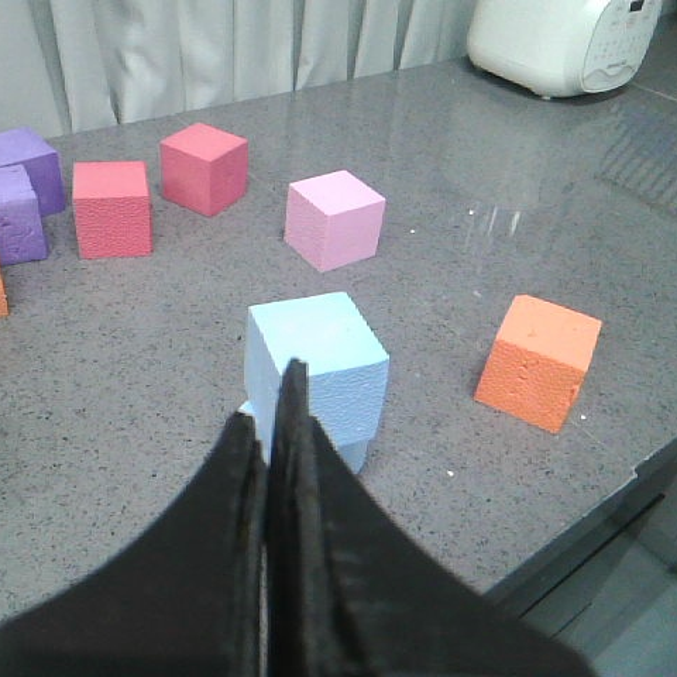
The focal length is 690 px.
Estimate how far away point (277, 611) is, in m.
0.096
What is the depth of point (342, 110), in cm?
89.8
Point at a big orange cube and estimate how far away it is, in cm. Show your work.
Position in the image: (540, 356)
Endpoints: (518, 416), (560, 306)
Span in pixels = √((560 − 518)² + (416 − 306)²) = 118 px
Physical span ≈ 8.3 cm
Depth = focal length × physical span ÷ span in pixels = 690 × 8.3 ÷ 118 = 48.5 cm
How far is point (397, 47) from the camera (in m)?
1.023
